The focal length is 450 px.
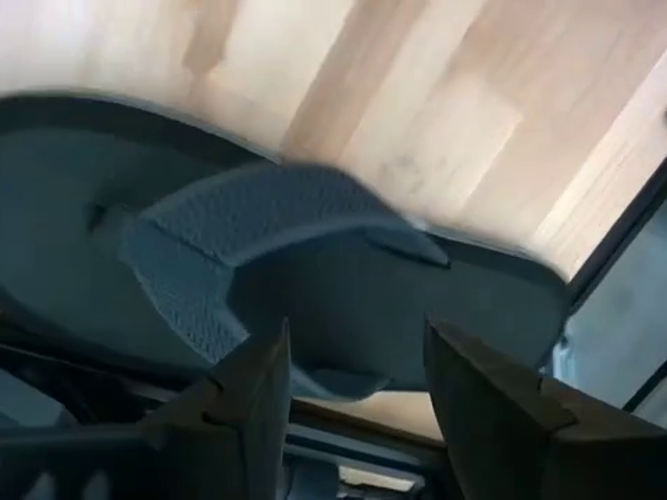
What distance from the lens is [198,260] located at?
144mm

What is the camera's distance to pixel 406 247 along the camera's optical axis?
0.194m

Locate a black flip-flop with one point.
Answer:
[245,264]

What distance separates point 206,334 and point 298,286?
1.86 inches

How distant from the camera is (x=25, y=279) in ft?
0.522

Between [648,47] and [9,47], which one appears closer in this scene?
[9,47]

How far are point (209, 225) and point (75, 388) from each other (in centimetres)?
9.5

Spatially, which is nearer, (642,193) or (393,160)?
(393,160)

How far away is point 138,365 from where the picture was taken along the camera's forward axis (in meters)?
0.190

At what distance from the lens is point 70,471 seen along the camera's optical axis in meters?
0.035

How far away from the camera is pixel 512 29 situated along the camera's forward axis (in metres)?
0.191

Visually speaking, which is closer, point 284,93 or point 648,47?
point 284,93

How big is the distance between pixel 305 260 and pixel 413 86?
0.280 ft

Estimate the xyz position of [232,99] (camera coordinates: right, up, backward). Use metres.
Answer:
(-0.039, 0.058, -0.171)

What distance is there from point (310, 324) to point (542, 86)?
0.149 metres

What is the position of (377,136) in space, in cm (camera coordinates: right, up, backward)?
(1.8, 4.8, -19.3)

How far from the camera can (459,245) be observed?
0.207 meters

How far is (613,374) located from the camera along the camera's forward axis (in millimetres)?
299
